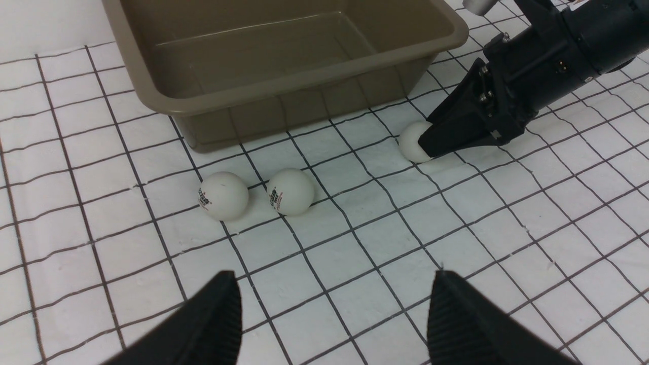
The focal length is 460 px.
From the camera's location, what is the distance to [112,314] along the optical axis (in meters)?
0.330

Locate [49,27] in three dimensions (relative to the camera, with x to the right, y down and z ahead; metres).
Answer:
(-0.284, -0.165, 0.471)

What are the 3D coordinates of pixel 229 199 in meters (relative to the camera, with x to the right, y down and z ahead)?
(-0.076, 0.009, 0.362)

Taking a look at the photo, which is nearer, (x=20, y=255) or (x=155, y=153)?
(x=20, y=255)

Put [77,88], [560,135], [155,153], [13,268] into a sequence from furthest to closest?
[560,135] → [77,88] → [155,153] → [13,268]

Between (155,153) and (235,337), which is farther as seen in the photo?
(155,153)

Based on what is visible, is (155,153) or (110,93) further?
(110,93)

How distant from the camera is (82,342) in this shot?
31.6 centimetres

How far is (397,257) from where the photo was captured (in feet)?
1.267

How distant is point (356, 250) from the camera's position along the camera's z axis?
38.5 centimetres

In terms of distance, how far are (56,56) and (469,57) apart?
47.2cm

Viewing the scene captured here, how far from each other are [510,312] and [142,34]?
44.4 centimetres

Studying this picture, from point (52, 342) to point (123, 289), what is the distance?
0.055m

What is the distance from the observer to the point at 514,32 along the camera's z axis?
619mm

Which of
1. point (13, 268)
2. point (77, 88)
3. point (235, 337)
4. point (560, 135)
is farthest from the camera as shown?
point (560, 135)

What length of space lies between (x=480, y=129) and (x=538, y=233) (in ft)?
0.393

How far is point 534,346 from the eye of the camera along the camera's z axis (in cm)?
8.1

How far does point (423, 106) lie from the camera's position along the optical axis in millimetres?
505

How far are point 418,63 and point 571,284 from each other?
9.36 inches

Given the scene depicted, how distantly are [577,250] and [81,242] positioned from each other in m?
0.421

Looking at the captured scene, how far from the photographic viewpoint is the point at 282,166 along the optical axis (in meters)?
0.431

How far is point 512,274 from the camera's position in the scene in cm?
39.0

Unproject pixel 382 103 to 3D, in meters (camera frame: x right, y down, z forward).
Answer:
(0.060, -0.092, 0.490)
